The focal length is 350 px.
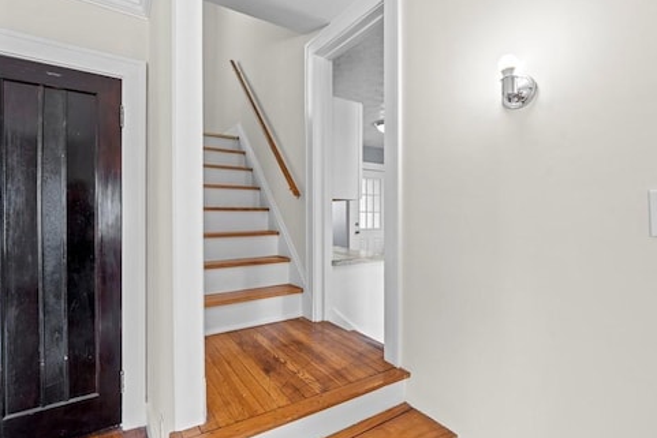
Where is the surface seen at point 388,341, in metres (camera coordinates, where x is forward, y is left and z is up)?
(1.79, -0.32, -0.64)

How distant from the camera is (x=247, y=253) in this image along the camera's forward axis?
8.93 ft

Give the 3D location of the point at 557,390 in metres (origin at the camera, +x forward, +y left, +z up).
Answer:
(1.10, -0.75, -0.56)

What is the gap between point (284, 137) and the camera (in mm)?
2787

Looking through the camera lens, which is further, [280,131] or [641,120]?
[280,131]

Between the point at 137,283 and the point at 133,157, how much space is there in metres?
0.73

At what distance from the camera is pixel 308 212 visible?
2425 mm

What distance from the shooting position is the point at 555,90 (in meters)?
1.10

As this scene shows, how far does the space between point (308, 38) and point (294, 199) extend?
3.72 feet

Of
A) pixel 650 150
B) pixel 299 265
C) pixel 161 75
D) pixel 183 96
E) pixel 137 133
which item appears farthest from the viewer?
pixel 299 265

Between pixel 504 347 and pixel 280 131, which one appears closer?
pixel 504 347

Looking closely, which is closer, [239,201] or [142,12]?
[142,12]

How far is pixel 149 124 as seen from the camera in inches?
81.3

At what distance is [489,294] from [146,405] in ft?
6.66

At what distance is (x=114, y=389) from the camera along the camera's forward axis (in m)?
2.04

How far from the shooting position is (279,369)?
1.71 meters

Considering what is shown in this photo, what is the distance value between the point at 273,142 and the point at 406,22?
151 centimetres

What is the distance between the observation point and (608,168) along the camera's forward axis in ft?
3.21

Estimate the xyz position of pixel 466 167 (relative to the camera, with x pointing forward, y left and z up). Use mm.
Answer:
(1400, -568, 213)

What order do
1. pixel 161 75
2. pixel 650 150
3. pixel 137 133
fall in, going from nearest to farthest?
pixel 650 150 < pixel 161 75 < pixel 137 133

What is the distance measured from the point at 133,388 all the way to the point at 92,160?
1326 millimetres

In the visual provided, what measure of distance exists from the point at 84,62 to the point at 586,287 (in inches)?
100

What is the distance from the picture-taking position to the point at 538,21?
114cm
